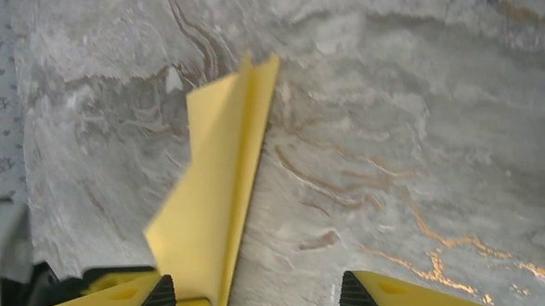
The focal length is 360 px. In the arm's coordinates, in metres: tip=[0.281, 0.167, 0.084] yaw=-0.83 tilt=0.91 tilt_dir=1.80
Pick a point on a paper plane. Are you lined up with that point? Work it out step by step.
Paper plane: at (226, 162)
Where the gripper would land if lowered straight down: (392, 237)
Offset right in the image ≈ -0.076 m
Offset up in the image ≈ 0.028 m
Image right, in the arm's axes = (cos(yaw), sin(yaw)) = (cos(-0.83), sin(-0.83)) = (0.675, -0.738)
Image up, in the arm's axes = (-sin(yaw), cos(yaw)) = (0.738, 0.675)
Move = offset right · image right + offset up · image up = -0.076 · (0.675, -0.738) + 0.028 · (0.738, 0.675) = (-0.031, 0.075) m
Goal = tip + move = (0.281, 0.167) + (-0.031, 0.075) = (0.250, 0.242) m
Length of the move = √((-0.031)² + 0.075²) = 0.081 m
Lined up (within 0.02 m)? 0.081 ≥ 0.02, so no
